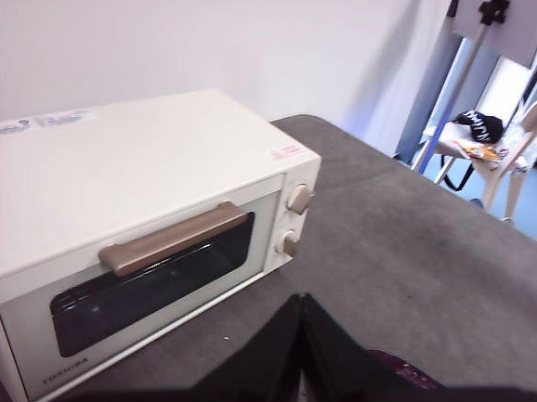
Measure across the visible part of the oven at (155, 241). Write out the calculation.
True size ≈ 27.6 cm
Edges: (134, 101), (169, 332)
Size in the image = √((169 − 134)² + (332 − 101)²) = 234 px
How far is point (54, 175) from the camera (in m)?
0.376
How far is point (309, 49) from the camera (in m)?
1.005
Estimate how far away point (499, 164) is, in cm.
185.1
